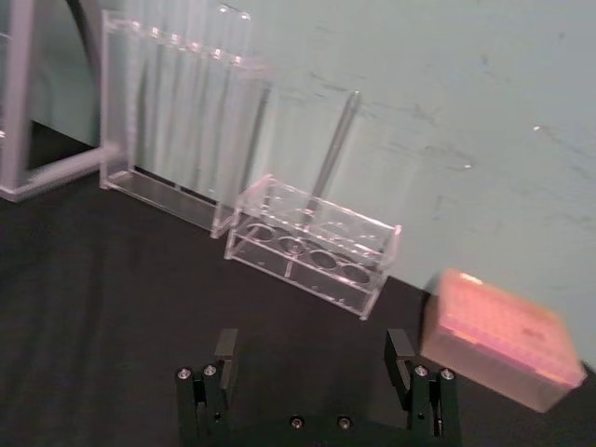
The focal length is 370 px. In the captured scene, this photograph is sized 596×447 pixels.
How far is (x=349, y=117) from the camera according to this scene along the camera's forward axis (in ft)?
1.224

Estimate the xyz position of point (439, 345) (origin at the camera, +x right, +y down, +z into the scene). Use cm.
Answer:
(12.7, 10.8, 32.4)

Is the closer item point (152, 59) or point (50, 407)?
point (50, 407)

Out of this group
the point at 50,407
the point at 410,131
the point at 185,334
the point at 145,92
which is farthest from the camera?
the point at 145,92

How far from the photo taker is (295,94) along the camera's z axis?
15.06 inches

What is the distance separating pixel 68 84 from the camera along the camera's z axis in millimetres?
481

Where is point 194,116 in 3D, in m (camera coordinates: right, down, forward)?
(-0.121, -0.127, 0.435)

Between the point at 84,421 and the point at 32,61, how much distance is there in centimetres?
30.7

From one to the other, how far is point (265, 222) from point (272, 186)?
4.2 centimetres

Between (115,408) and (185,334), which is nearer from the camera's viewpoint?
(115,408)

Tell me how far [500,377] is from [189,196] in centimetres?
37.6

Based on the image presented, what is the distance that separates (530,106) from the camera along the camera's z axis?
317 mm

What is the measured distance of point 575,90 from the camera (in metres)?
0.303

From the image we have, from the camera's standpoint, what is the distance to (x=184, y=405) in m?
0.127

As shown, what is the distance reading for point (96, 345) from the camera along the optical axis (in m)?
0.258

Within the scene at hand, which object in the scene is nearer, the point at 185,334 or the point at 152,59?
the point at 185,334

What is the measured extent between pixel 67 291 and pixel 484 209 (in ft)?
1.267

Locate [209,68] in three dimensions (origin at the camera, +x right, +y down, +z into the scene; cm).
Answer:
(-9.6, -17.2, 40.4)

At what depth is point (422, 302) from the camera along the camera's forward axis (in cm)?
40.5

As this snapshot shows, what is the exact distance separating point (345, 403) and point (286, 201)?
0.738 ft

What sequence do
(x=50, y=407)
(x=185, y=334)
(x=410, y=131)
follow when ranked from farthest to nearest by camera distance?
(x=410, y=131), (x=185, y=334), (x=50, y=407)

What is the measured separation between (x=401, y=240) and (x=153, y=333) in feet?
0.887

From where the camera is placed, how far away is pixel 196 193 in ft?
1.566
